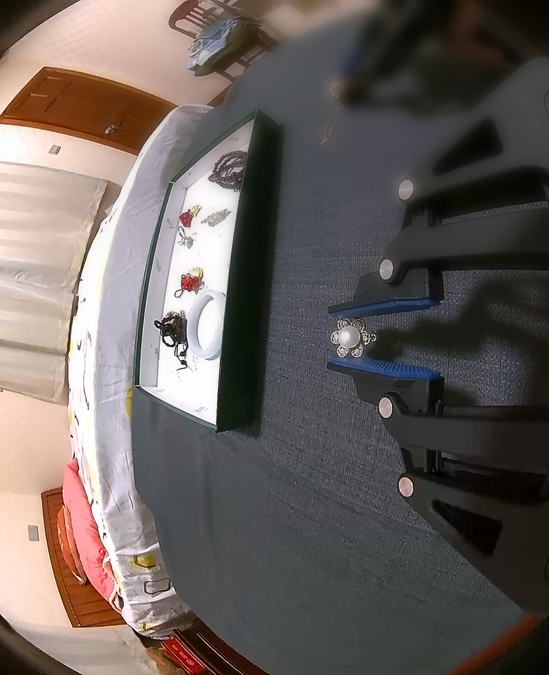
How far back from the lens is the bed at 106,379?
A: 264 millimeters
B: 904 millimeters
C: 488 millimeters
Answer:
C
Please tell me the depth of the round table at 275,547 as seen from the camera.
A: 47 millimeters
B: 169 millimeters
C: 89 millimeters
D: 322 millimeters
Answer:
B
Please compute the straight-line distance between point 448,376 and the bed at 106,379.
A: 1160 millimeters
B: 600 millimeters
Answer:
B
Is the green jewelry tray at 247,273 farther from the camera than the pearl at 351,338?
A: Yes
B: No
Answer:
A
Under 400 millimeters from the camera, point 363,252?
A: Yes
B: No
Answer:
A
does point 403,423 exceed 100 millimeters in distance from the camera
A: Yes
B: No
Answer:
B
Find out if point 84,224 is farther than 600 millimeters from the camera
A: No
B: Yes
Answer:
B
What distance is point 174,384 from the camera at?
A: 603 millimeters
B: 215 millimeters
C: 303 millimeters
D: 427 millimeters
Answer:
C
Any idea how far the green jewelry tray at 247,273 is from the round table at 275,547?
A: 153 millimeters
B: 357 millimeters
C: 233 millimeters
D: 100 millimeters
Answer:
C
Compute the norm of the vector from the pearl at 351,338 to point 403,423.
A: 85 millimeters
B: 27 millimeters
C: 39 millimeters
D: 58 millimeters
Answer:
D
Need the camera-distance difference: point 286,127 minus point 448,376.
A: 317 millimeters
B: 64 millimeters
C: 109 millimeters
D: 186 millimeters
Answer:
C
